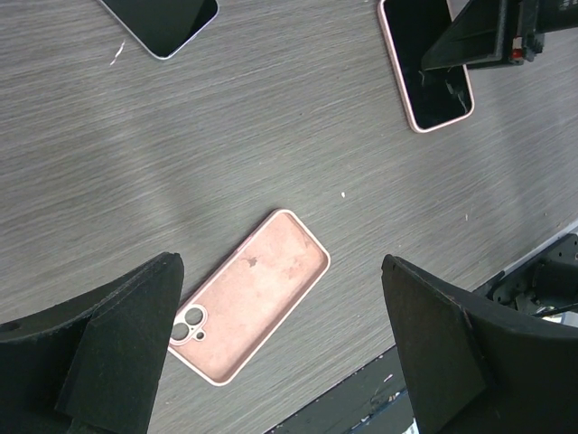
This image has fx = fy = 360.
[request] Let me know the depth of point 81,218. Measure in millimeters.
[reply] Roughly 279 mm.
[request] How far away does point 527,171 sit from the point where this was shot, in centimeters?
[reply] Point 527,171 sits about 49.3 cm away.
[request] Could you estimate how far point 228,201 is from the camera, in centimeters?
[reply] I'd estimate 32.6 cm.
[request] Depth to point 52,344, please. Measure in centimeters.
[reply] The camera is 6.6 cm from point 52,344.
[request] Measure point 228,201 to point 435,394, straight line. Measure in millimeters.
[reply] Roughly 257 mm in a straight line.
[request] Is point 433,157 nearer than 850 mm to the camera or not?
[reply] yes
